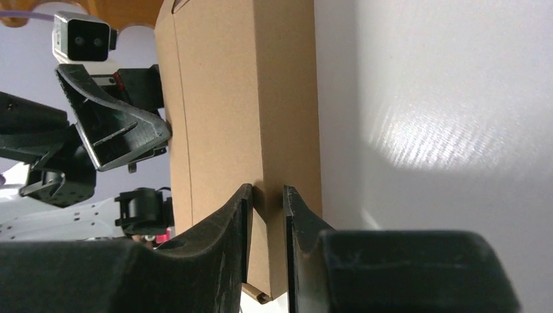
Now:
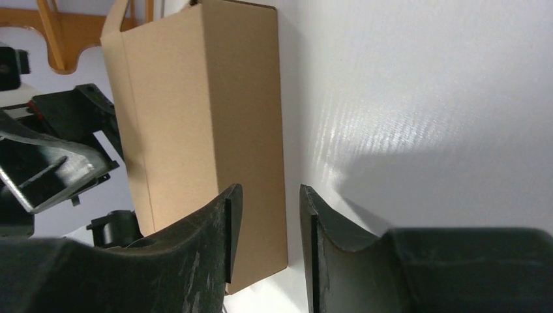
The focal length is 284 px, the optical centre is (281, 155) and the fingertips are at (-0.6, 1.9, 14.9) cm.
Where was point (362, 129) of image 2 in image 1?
[406, 137]
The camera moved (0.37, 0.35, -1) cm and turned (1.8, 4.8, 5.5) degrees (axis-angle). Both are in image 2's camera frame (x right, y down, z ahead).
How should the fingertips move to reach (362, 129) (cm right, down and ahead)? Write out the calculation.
Same point in image 1: (406, 137)
Lens distortion: small, but the shift is too small to rely on once the turn is undone
Depth ~ 13.0 cm
Right of the camera = (x - centre x) * depth / focal length = (362 - 281) * 13.0 / 284 = 3.7 cm
Down from the camera = (y - centre y) * depth / focal length = (129 - 155) * 13.0 / 284 = -1.2 cm
Offset = (right, down, depth) - fingertips = (3.7, -1.2, 13.0) - (-0.6, 1.9, 14.9) = (4.3, -3.1, -1.9) cm
Is that point where the fingertips would close? no
